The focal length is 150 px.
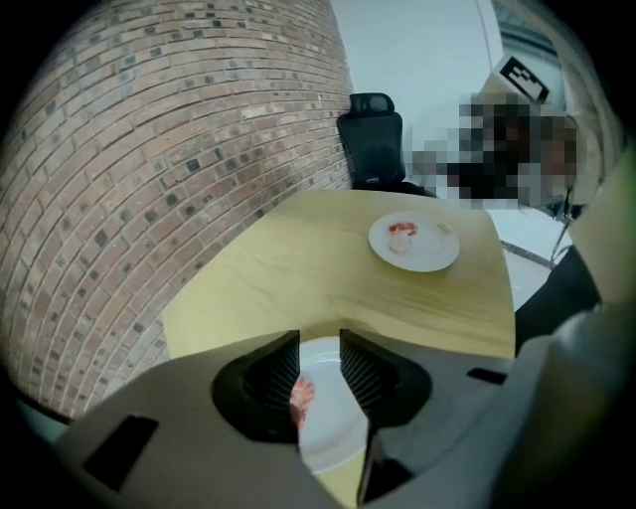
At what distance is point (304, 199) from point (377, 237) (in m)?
0.311

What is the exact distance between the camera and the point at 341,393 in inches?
4.57

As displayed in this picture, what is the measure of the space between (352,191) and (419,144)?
3.703ft

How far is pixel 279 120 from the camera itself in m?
0.545

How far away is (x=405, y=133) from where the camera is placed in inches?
36.62

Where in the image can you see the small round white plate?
[333, 419]

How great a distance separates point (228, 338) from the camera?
0.624 ft

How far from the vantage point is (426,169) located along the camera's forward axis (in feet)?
3.321

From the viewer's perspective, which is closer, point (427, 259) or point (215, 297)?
point (427, 259)

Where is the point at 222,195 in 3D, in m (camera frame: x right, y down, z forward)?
(-0.369, -0.228, 0.485)

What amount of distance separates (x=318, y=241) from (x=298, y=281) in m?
0.099

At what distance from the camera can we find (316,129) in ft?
2.382

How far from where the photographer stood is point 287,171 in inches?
26.97

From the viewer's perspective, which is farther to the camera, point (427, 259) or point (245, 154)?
point (245, 154)

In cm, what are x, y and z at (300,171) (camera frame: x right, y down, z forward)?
(-10.5, -46.0, 74.9)

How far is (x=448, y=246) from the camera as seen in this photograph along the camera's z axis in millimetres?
195

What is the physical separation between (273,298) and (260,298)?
0.083 feet

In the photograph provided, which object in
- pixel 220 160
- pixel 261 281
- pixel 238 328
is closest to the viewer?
pixel 238 328
